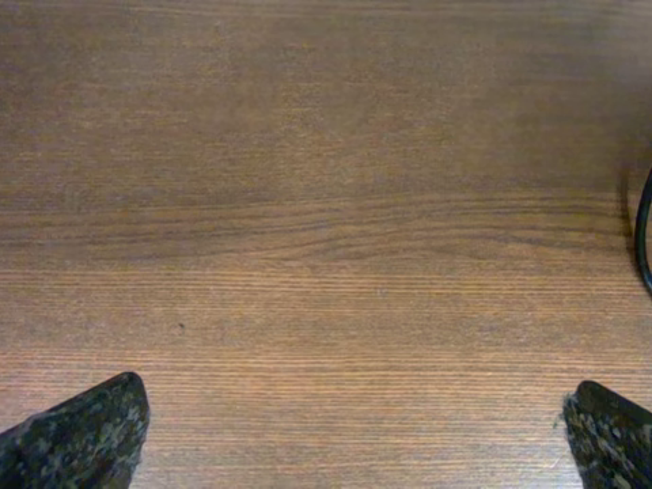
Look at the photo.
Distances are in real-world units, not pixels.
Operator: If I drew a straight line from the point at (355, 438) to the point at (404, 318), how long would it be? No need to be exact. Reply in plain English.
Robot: ~7 centimeters
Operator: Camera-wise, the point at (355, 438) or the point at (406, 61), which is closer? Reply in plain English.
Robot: The point at (355, 438) is closer.
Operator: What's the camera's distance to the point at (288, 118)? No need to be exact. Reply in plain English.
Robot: About 28 centimeters.
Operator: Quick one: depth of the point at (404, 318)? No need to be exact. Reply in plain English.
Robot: Close to 25 centimeters.
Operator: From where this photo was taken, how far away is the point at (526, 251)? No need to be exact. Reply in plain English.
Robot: Somewhere near 25 centimeters.
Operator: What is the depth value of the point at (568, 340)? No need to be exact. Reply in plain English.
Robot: It's about 24 centimeters away.
